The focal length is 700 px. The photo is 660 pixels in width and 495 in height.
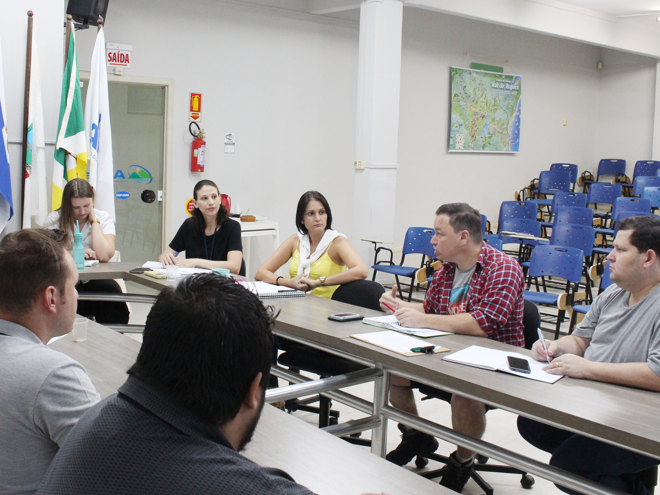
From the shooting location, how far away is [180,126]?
21.9ft

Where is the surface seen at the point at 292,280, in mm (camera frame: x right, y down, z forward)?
(-210, 182, 3837)

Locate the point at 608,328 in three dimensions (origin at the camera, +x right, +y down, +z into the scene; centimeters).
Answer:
(94, 27, 242)

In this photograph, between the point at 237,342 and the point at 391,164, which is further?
the point at 391,164

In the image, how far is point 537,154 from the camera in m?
10.7

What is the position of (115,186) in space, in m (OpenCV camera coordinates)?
(-1.99, -0.57, 6.39)

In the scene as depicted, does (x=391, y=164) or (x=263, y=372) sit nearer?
(x=263, y=372)

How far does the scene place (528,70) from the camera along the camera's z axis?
33.7 feet

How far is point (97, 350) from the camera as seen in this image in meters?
2.37

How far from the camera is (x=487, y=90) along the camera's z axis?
9.58 m

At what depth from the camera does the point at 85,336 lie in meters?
2.51

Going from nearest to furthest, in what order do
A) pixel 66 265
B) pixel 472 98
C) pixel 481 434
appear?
pixel 66 265 < pixel 481 434 < pixel 472 98

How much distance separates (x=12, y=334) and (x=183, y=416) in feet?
2.28

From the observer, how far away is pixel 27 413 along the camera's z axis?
1.30 m

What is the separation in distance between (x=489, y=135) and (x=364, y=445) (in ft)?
23.6

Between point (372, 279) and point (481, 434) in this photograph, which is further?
point (372, 279)

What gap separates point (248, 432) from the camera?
99 cm

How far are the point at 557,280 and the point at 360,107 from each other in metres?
3.08

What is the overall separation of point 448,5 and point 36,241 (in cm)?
694

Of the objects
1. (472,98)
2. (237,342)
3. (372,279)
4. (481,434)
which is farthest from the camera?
(472,98)

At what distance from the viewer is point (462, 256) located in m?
3.02

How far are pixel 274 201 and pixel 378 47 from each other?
1.92 metres

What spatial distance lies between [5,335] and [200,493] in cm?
76
